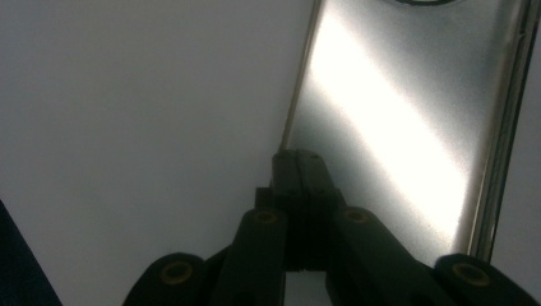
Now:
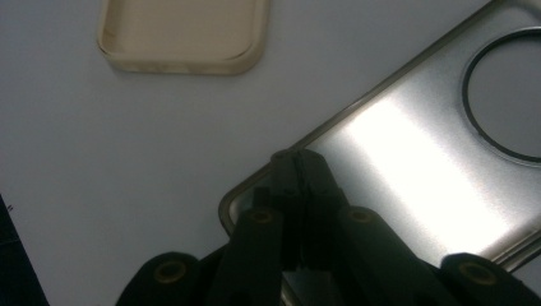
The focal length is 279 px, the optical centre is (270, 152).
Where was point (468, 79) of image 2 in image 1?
out of view
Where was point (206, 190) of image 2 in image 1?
[142, 84]
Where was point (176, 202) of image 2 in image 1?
[115, 97]
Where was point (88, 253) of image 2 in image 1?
[34, 153]
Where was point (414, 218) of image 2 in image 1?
[336, 90]
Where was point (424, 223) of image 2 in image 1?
[345, 94]
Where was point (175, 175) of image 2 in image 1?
[113, 72]
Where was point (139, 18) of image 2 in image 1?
out of view
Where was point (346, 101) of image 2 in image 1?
out of view
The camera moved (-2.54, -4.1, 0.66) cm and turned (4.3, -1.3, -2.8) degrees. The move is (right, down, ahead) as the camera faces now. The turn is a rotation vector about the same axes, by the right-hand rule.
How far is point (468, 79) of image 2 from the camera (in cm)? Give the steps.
Same point in image 1: out of view, so can't triangulate
Estimated depth: about 11.3 cm
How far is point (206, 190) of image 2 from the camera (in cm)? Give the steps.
Same point in image 1: (142, 84)
Lens distortion: small
Corrected for the turn = (142, 84) rotated by (-4.3, 1.3, 2.8) degrees = (154, 101)
Shift in y = 101 - 190 = -89 px
Pixels from centre = 101 - 152 = -51 px
Depth = (focal length * move down - pixels from centre * move ahead) / shift = (279 * (-4.1) - (-51) * 0.66) / (-89) = (-1143.9 - (-33.66)) / (-89) = -1110.24 / (-89) = 12.5 cm
